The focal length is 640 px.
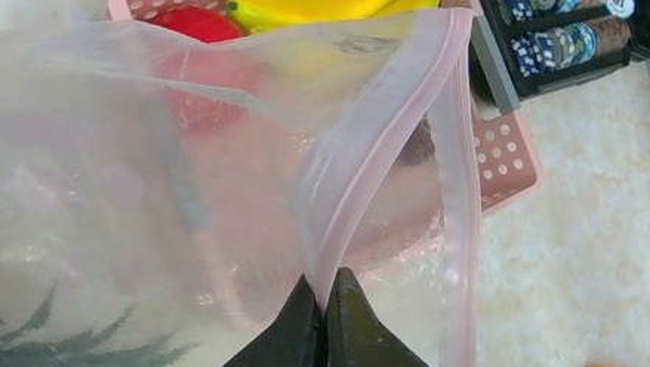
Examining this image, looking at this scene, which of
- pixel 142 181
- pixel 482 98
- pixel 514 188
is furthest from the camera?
pixel 482 98

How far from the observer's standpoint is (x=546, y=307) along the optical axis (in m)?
0.598

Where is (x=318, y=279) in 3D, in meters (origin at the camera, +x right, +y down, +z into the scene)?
(-0.001, 0.020, 0.130)

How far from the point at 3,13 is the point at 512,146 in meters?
0.373

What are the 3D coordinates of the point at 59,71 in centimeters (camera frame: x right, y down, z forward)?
(-13.9, -5.9, 33.7)

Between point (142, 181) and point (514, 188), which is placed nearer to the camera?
point (142, 181)

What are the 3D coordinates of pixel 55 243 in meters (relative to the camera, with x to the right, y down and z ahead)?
(-0.136, 0.030, 0.323)

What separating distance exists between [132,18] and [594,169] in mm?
520

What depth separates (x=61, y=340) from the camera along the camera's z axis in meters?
0.324

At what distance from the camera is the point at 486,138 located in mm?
526

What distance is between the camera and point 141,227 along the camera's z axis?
321 millimetres

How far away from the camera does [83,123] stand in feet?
1.062

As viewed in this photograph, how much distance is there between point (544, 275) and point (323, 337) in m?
0.544

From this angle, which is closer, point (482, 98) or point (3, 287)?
point (3, 287)

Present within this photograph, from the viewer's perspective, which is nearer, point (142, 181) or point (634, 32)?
point (142, 181)

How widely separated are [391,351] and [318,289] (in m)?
0.034

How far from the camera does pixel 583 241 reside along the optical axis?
0.652 m

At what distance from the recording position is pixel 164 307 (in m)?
0.326

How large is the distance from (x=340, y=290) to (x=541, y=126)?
579 mm

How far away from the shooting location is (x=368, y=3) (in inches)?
18.90

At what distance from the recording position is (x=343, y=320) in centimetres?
10.8

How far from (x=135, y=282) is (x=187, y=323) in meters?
0.034

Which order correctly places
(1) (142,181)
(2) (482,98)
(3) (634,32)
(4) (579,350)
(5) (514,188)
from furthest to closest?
(3) (634,32) > (4) (579,350) > (2) (482,98) > (5) (514,188) > (1) (142,181)
